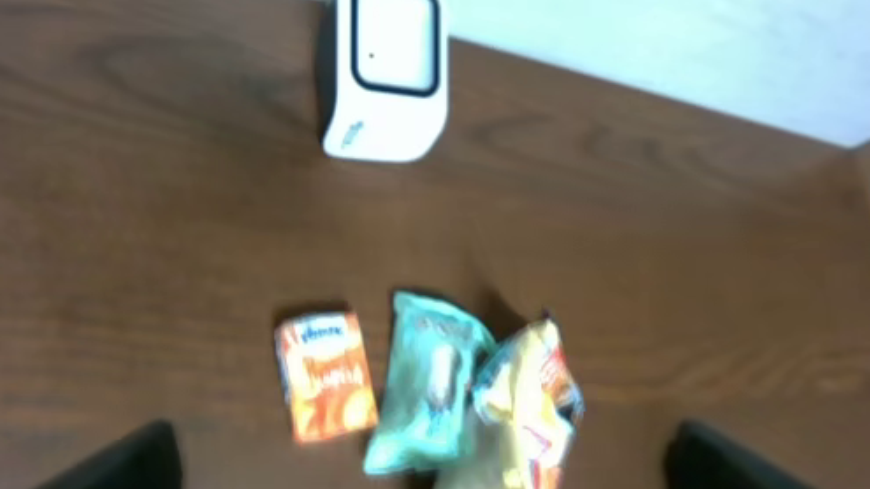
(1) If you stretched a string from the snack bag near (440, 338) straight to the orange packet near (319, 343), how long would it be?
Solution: About 3.3 in.
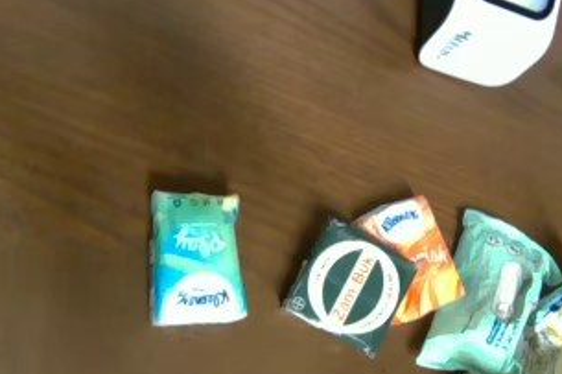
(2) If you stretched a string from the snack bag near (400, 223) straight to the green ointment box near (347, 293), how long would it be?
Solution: About 2.6 in.
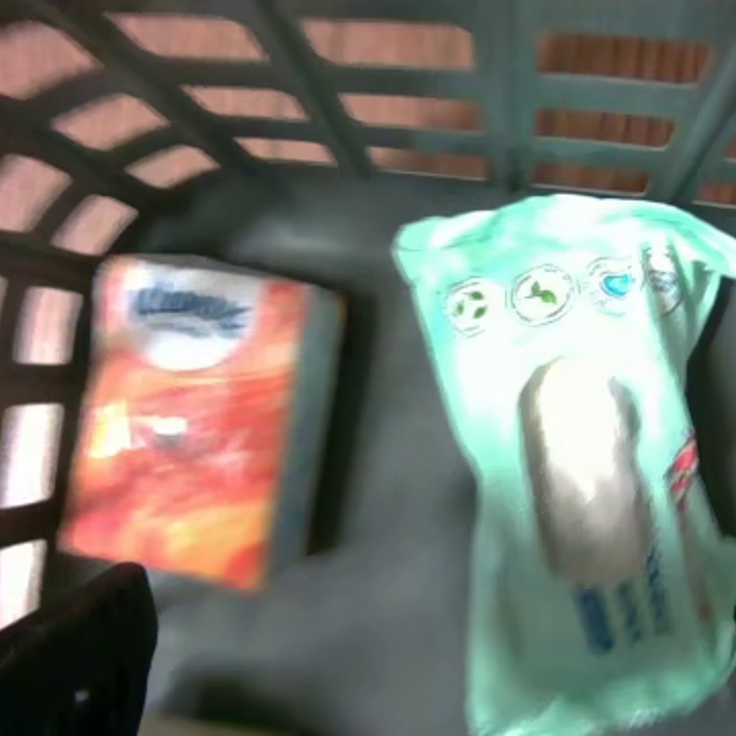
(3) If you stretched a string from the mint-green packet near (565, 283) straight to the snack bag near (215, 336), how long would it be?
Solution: About 3.1 in.
